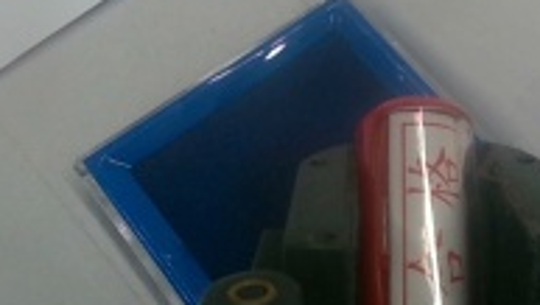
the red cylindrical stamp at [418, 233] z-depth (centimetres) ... 9
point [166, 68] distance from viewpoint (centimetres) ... 19
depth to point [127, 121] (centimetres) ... 18
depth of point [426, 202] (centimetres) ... 9
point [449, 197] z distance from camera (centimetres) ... 9
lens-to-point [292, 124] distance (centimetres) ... 16
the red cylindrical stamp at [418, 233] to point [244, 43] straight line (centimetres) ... 11
